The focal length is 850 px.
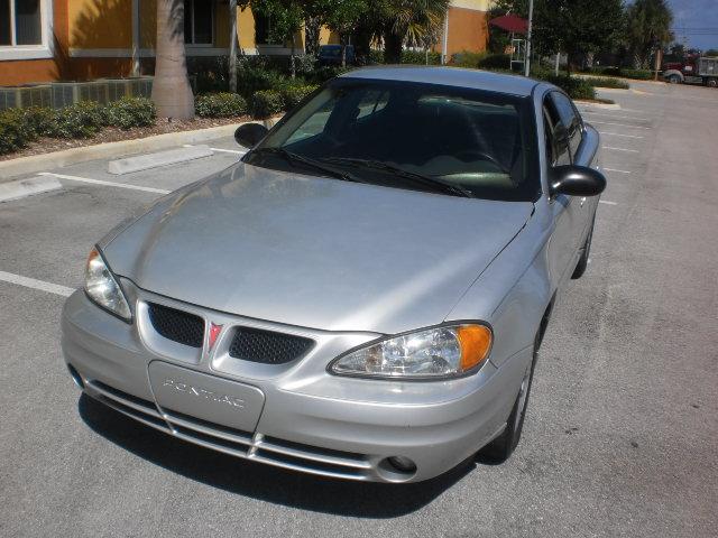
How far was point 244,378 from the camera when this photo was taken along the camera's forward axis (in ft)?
9.70

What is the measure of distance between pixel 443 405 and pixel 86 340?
1414 mm

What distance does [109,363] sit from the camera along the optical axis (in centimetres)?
323

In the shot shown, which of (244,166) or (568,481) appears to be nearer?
(568,481)

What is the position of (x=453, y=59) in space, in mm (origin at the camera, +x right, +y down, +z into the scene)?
(4181, -9229, 37531)

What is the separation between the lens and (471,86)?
4.86 meters

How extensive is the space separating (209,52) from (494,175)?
54.3 feet

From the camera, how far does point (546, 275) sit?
3.91m

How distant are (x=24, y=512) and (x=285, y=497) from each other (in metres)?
1.00

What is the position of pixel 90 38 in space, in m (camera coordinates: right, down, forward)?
(-5.00, -4.29, 15.83)

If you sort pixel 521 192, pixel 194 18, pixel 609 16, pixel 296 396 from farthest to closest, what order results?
1. pixel 609 16
2. pixel 194 18
3. pixel 521 192
4. pixel 296 396

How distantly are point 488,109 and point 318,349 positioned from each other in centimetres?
234

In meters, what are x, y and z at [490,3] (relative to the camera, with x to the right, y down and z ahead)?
(6.69, -13.47, 43.19)

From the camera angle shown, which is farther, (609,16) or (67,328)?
(609,16)

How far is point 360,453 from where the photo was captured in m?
3.00

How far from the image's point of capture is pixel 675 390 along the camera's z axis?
4.77 m

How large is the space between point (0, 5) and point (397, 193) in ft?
40.9

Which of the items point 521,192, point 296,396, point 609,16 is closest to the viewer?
point 296,396

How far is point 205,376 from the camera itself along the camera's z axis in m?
2.99

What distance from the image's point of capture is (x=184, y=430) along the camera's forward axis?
320 cm

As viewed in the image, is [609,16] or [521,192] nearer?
[521,192]

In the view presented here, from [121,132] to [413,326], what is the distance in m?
9.71

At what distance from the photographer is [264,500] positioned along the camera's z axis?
3.38 m
